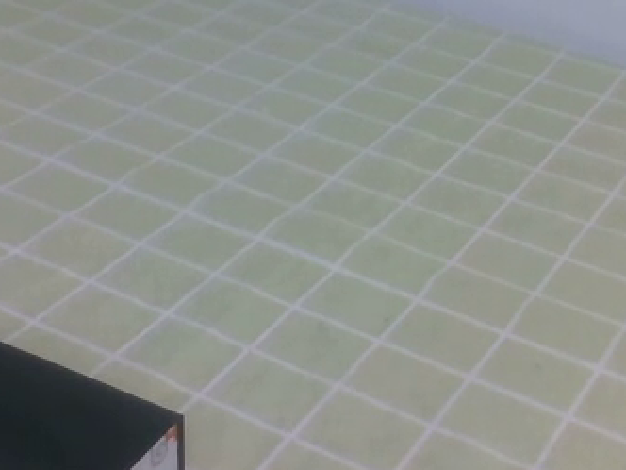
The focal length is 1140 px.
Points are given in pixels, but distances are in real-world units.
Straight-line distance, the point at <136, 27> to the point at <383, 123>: 23.5 cm.
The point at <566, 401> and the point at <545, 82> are 36.5 cm apart.
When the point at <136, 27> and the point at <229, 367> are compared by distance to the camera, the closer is the point at <229, 367>.
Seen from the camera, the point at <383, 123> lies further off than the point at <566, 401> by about 24.5 cm.
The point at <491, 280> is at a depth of 62.1 cm.
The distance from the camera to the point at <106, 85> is 81.1 cm.
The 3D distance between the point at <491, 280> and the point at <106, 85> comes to 33.3 cm.
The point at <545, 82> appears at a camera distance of 84.3 cm.
